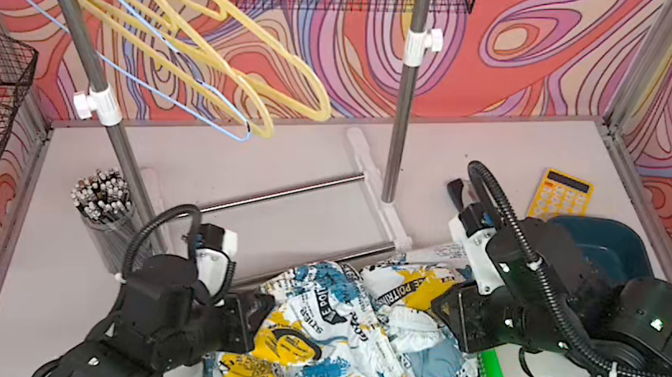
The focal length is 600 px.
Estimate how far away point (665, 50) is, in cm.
109.7
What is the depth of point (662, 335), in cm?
45.6
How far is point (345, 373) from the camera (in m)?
0.763
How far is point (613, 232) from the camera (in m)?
0.985
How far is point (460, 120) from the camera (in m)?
1.272
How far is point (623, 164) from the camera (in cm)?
121.1
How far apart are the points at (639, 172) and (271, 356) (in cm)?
88.2
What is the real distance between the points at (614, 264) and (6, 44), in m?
1.007
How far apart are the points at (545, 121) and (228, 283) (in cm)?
89.3
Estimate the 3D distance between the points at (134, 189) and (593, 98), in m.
0.941
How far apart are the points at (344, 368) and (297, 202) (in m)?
0.385
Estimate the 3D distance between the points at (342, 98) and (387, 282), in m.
0.494
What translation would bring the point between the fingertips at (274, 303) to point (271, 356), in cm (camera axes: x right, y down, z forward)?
-0.2, 5.8, -3.4
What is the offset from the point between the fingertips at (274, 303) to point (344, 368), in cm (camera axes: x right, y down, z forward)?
8.8, 7.8, -1.5
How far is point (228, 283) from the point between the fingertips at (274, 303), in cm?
13.8
